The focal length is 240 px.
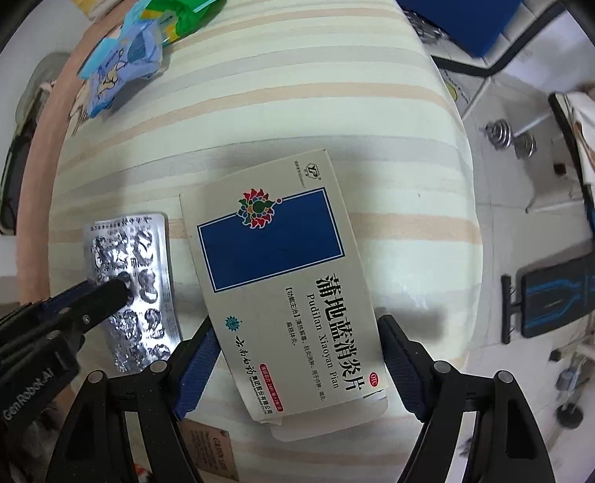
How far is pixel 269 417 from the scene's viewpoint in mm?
105

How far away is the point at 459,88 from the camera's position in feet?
2.12

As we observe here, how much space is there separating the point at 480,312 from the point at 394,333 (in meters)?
0.88

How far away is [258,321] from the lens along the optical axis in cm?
10.6

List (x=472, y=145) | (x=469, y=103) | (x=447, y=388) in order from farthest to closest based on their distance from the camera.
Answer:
(x=472, y=145) > (x=469, y=103) > (x=447, y=388)

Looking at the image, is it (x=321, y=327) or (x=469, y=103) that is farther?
(x=469, y=103)

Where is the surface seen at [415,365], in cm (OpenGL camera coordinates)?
(4.6, -4.7, -7.6)

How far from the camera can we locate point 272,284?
10.6cm

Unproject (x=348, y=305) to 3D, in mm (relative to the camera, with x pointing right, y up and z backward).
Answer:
(23, -28, -105)

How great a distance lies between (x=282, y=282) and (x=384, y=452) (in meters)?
0.14

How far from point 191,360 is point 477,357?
1027 millimetres

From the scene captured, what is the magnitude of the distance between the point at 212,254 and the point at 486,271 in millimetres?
936

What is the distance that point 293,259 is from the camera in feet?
0.35

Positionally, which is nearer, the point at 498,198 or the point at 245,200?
the point at 245,200

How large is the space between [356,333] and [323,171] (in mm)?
76

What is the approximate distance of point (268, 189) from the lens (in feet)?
0.35

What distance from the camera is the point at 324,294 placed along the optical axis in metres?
0.10

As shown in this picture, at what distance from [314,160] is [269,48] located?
0.336 ft

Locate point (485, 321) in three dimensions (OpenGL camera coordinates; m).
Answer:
(0.713, -0.291, -0.671)

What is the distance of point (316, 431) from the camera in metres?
0.11

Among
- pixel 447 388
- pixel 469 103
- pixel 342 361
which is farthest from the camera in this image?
pixel 469 103

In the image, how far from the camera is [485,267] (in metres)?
0.69
